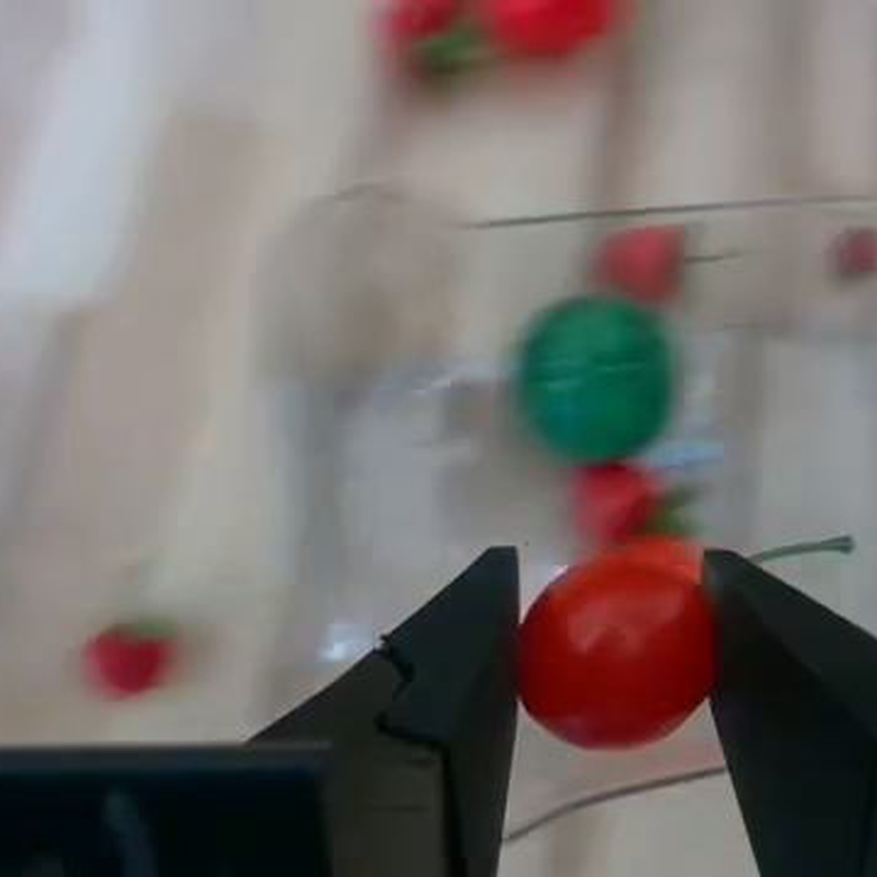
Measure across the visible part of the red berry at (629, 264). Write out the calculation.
Physical size ≈ 3.5 cm
Edge pixels: (598, 264), (683, 264)
Size in the image = 683 - 598 = 85 px
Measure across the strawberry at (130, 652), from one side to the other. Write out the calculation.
Physical size ≈ 2.4 cm
Edge pixels: (117, 625), (148, 688)
Size in the image = √((148 - 117)² + (688 - 625)²) = 70 px
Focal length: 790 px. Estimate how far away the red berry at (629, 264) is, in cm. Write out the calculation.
Depth = focal length × physical size / size in the image = 790 × 3.5 / 85 = 32.5 cm
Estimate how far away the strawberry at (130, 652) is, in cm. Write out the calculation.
Depth = focal length × physical size / size in the image = 790 × 2.4 / 70 = 27.1 cm
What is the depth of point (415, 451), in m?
0.303
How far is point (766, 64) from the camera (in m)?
0.378
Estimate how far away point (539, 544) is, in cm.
30.2
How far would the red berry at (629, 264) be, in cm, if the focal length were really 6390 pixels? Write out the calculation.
Depth = focal length × physical size / size in the image = 6390 × 3.5 / 85 = 263.1 cm
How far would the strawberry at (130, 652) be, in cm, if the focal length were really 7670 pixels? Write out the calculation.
Depth = focal length × physical size / size in the image = 7670 × 2.4 / 70 = 263.0 cm
